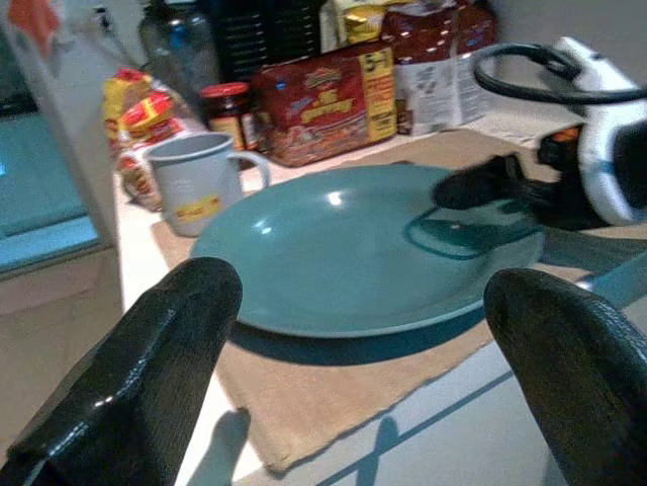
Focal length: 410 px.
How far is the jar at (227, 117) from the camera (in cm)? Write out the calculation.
Real size ≈ 5.8 cm
Edges: (208, 121), (251, 114)
Apparent size = √((251 − 208)² + (121 − 114)²) = 44 px
Depth = focal length × real size ÷ apparent size = 410 × 5.8 ÷ 44 = 54.0 cm
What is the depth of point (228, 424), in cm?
20.3
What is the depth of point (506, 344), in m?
0.093
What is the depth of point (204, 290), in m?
0.082
